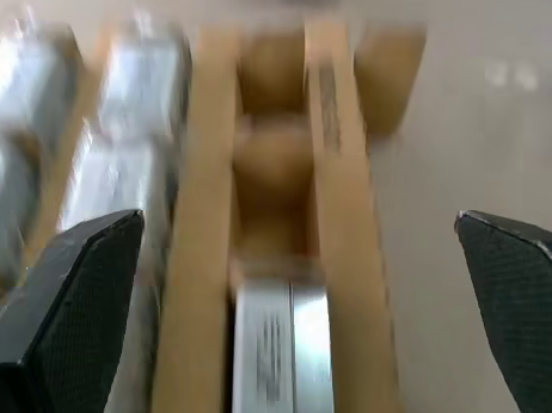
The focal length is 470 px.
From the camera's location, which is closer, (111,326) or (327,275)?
(111,326)

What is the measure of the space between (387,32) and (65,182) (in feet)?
0.38

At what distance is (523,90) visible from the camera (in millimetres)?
199

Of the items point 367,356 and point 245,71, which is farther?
point 245,71

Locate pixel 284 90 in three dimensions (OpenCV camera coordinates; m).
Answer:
(0.003, -0.044, 0.178)

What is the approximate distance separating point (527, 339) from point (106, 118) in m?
0.12

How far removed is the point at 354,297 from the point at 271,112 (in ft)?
0.30

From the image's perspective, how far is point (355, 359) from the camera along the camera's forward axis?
10.8cm

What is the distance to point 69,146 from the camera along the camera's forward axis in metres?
0.14

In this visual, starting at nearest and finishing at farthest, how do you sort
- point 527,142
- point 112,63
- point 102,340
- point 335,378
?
point 102,340
point 335,378
point 112,63
point 527,142

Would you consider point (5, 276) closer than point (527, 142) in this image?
Yes

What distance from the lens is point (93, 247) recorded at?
0.08m

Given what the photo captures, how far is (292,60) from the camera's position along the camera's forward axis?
0.17m

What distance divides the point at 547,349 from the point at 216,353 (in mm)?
66

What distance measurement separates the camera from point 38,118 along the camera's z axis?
144mm

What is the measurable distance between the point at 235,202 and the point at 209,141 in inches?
0.79

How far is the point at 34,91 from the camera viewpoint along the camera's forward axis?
0.15 meters

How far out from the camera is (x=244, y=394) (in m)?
0.10

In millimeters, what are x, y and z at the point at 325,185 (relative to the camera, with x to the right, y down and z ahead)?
(14, -6, 135)

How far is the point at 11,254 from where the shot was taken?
0.409 ft

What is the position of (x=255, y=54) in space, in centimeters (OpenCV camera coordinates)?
(-0.8, -5.5, 17.0)

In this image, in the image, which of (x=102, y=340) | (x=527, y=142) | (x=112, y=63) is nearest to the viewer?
(x=102, y=340)

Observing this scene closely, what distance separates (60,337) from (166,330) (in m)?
0.05
